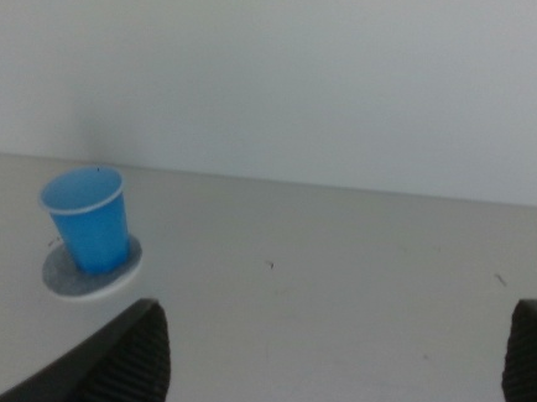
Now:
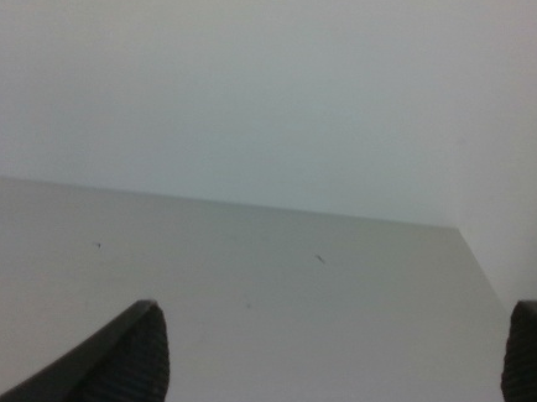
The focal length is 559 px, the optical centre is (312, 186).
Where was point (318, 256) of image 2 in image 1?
[499, 279]
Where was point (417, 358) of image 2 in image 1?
out of view
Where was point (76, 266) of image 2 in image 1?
[252, 299]
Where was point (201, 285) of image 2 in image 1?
[374, 323]
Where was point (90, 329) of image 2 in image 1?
[273, 383]
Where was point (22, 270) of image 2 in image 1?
[205, 305]
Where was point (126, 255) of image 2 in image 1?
[298, 282]
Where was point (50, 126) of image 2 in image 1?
[214, 128]
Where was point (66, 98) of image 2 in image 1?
[226, 100]
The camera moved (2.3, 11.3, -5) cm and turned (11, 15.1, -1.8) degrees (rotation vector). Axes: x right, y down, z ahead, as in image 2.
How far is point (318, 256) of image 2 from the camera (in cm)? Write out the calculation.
Match in image 1: (499, 279)
Lens distortion: small
Corrected for the turn = (499, 279) rotated by (-11, -15.1, 1.8) degrees = (346, 391)
Disparity in y = 391 - 256 = 135 px
Pixels from centre = 391 - 186 = 205 px
Depth = (focal length · move down - pixels from centre · move ahead) / disparity = (559 · 11.3 - 205 · (-5)) / 135 = (6316.7 - (-1025)) / 135 = 7341.7 / 135 = 54.4 cm
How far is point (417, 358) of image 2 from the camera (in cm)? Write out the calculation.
Match in image 1: out of view, so can't triangulate
Depth by eye ≈ 42.0 cm
